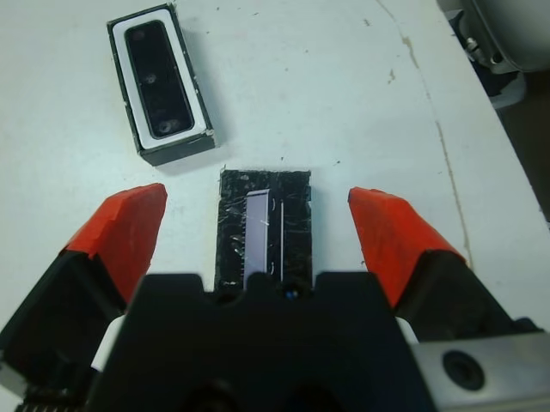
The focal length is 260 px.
Measured from the camera, the closer of the spot at (323,157) and the spot at (118,272) is the spot at (118,272).
The vector from the spot at (118,272) to the spot at (323,157) has a length of 0.148 metres.
The distance of the spot at (388,60) from the spot at (58,166) is about 0.259 metres.
In the real scene, the spot at (302,39) and the spot at (538,251) are separated by 0.222 metres, point to point.
The camera sees the spot at (302,39) at a depth of 0.199 metres.
The range from the camera to the spot at (320,51) is 0.197 metres.
